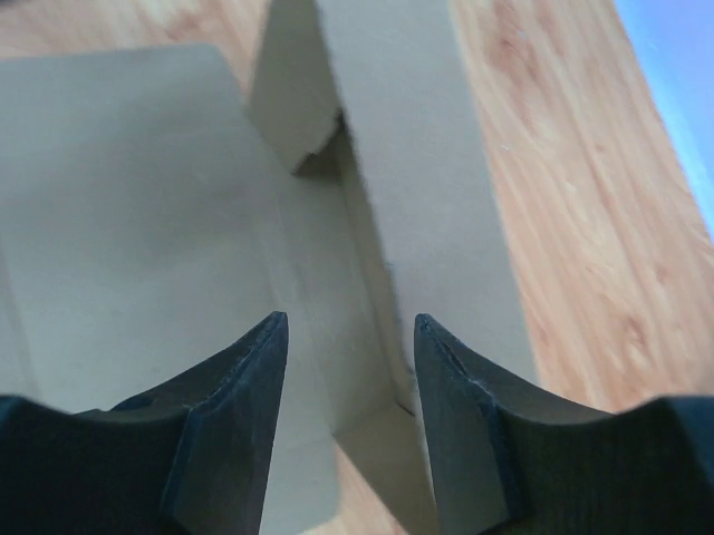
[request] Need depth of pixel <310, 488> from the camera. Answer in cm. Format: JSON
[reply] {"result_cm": 33.3}
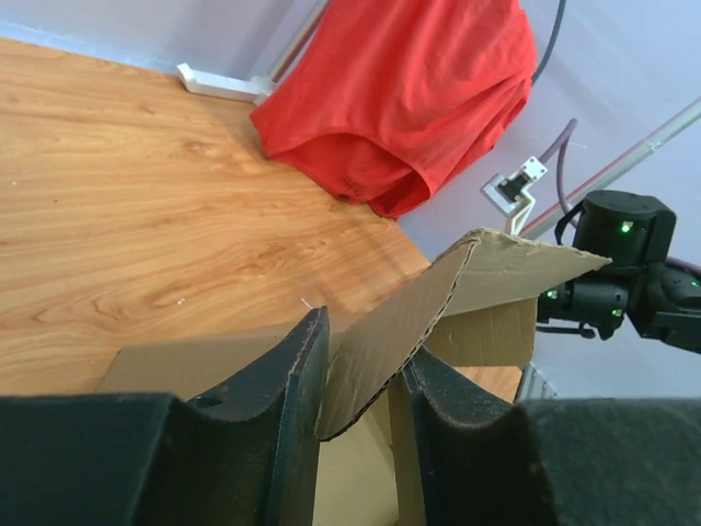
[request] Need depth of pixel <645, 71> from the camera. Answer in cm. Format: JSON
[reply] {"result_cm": 66.0}
